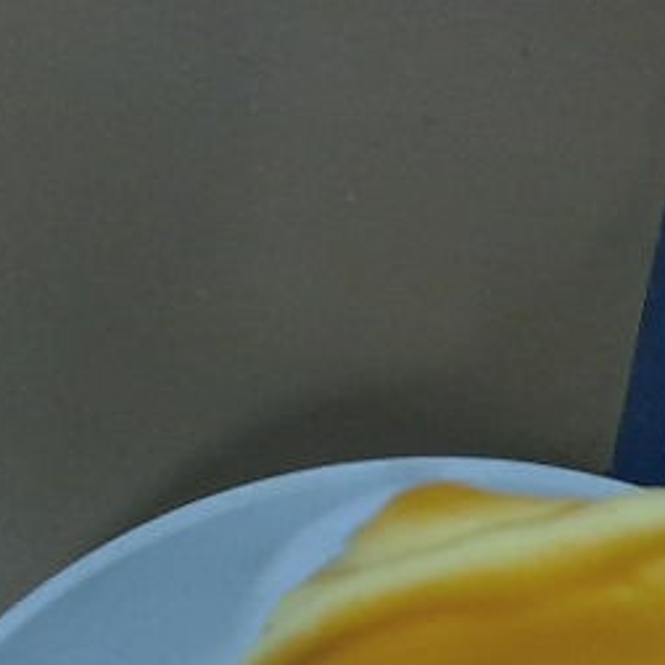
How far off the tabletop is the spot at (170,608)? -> The spot at (170,608) is 0.015m above the tabletop.
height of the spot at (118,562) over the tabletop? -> Measured up from the tabletop, the spot at (118,562) is at 0.023m.
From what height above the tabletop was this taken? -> The camera is 0.208m above the tabletop.
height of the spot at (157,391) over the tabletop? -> The spot at (157,391) is 0.000m above the tabletop.
